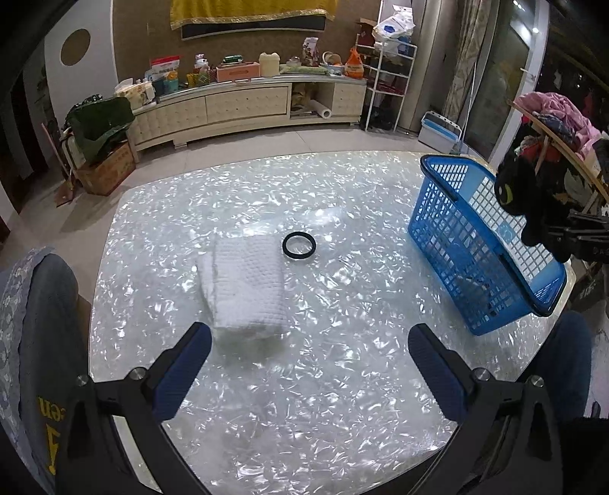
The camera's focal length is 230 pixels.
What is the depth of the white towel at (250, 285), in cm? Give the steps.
Actual span ~ 9.4 cm
Opposite edges: (202, 291), (284, 282)
Span in pixels = sqrt((284 - 202)**2 + (291 - 282)**2) = 82 px
Distance from the camera = focal length * actual span / span in pixels = 230 * 9.4 / 82 = 26.4 cm
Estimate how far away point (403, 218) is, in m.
0.391
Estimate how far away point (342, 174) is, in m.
0.456
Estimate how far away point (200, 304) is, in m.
0.266
